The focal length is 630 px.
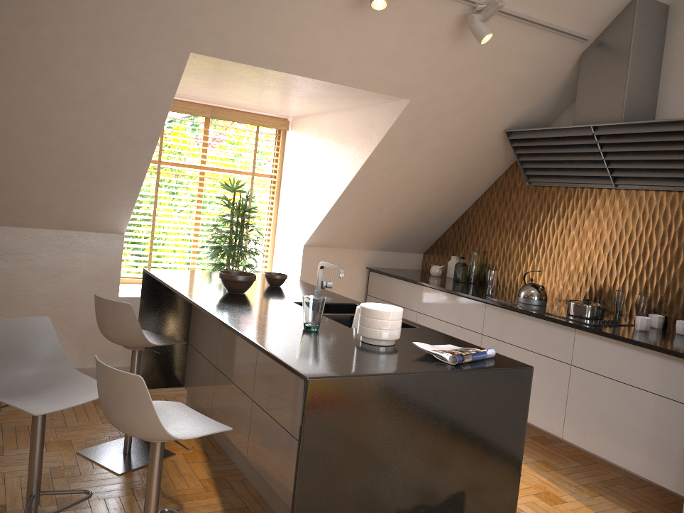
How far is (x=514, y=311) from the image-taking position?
4096 mm

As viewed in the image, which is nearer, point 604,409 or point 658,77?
point 604,409

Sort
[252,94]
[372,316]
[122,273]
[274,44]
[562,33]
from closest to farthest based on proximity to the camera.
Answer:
[372,316], [274,44], [562,33], [252,94], [122,273]

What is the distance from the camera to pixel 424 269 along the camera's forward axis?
5.90 m

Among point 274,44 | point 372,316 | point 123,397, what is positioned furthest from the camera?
point 274,44

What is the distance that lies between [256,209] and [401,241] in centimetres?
133

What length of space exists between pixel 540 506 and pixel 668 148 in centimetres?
211

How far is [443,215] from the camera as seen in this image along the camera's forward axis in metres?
5.41

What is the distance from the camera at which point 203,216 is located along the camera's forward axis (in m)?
5.45

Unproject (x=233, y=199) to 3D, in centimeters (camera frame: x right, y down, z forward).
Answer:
(-89, -47, 514)

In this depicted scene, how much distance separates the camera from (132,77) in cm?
339

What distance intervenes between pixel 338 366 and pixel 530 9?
2.58 meters

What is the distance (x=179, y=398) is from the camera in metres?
4.44

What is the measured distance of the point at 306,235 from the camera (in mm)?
5266

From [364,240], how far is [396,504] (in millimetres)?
3378

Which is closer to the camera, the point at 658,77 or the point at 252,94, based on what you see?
the point at 658,77

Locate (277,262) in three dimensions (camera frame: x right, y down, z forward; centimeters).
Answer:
(-59, 5, 575)

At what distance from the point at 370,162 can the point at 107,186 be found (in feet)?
5.94

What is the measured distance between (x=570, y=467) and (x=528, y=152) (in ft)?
7.00

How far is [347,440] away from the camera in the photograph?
6.90ft

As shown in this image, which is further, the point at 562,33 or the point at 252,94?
the point at 252,94

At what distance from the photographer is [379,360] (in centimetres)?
232

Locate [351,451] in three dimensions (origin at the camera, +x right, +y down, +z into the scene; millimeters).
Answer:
(32, 646, 2118)
